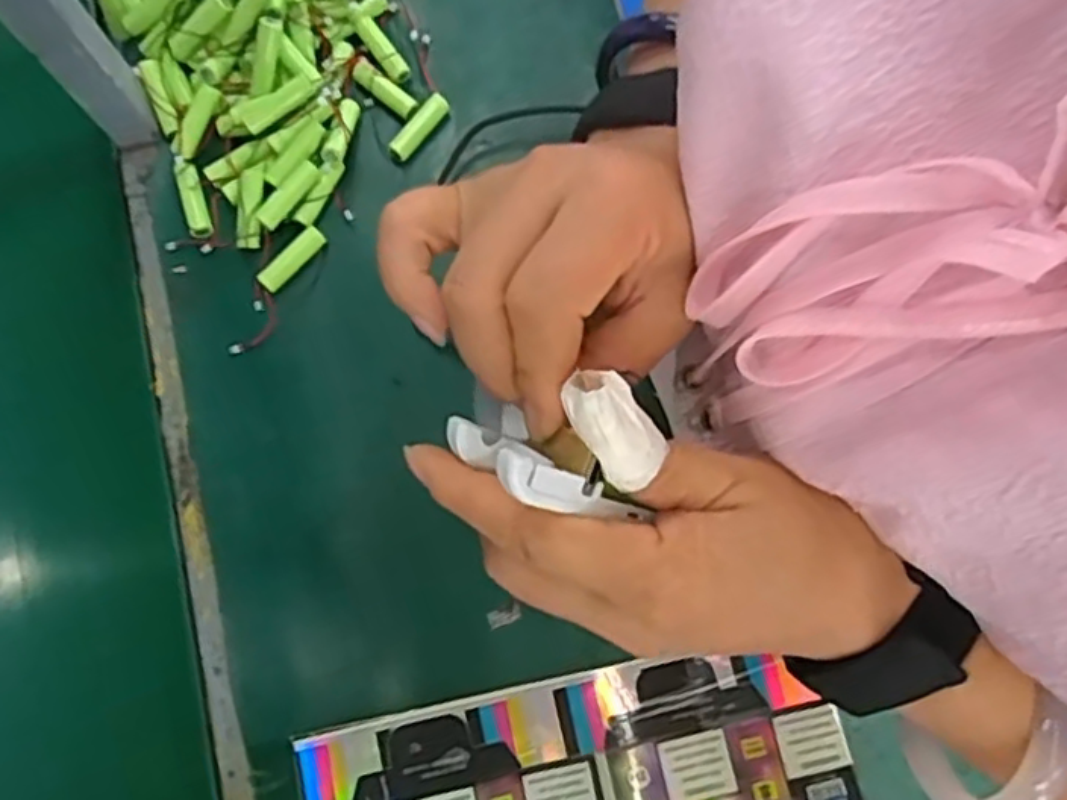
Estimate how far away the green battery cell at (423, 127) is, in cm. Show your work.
Opposite edges: (445, 98), (393, 157)
Real span ≈ 5.2 cm
Apparent span = sqrt((445 - 393)^2 + (157 - 98)^2) = 79 px
Focal length ≈ 870 px
Distance = focal length * real span / apparent span = 870 * 5.2 / 79 = 57.3 cm
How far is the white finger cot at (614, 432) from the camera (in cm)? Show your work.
Opposite edges: (574, 373), (650, 483)
Real span ≈ 3.6 cm
Apparent span = sqrt((650 - 574)^2 + (483 - 373)^2) = 134 px
Distance = focal length * real span / apparent span = 870 * 3.6 / 134 = 23.4 cm
